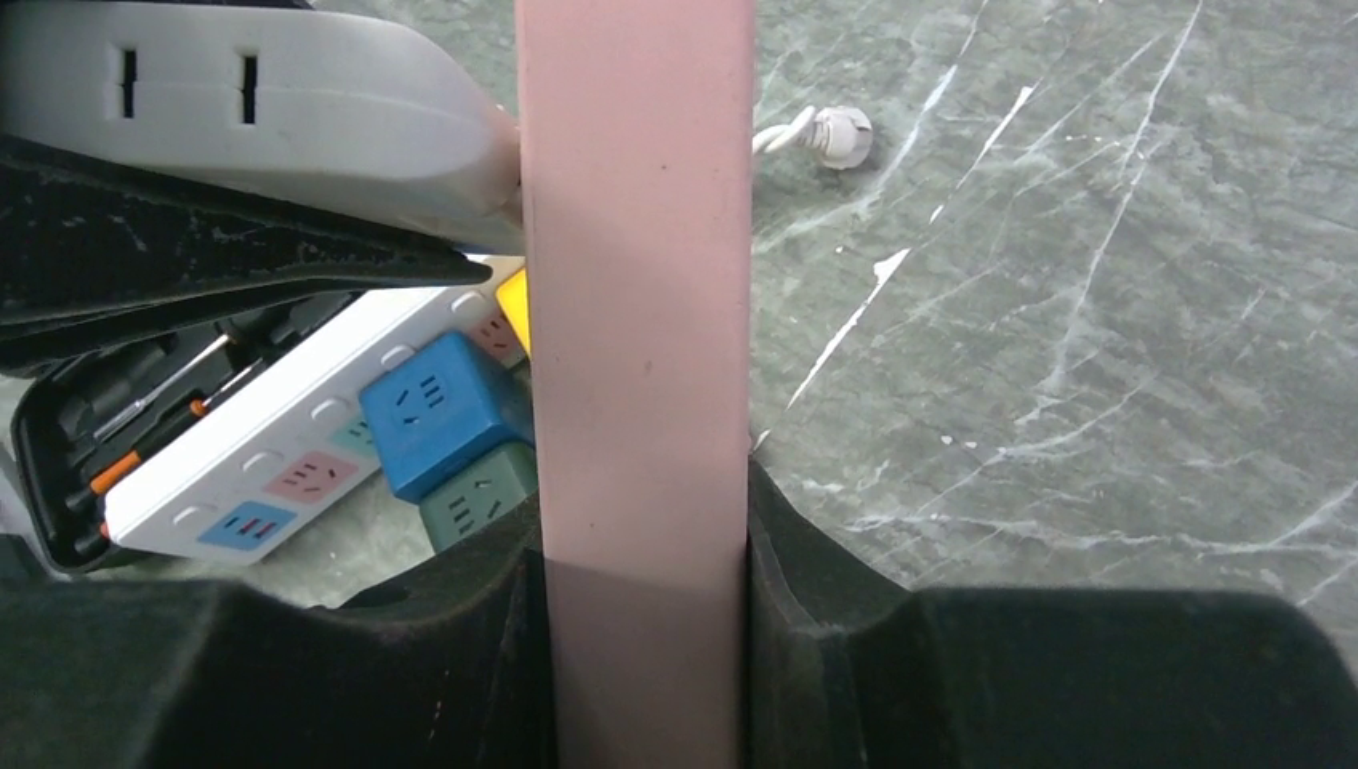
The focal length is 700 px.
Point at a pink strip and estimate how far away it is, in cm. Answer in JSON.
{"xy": [634, 68], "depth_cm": 8.0}
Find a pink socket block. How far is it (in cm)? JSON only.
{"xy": [308, 481], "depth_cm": 35.7}
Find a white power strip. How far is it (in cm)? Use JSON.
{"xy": [276, 455], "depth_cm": 33.1}
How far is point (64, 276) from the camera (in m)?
0.071
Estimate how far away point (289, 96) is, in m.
0.072
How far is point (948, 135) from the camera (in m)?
0.364
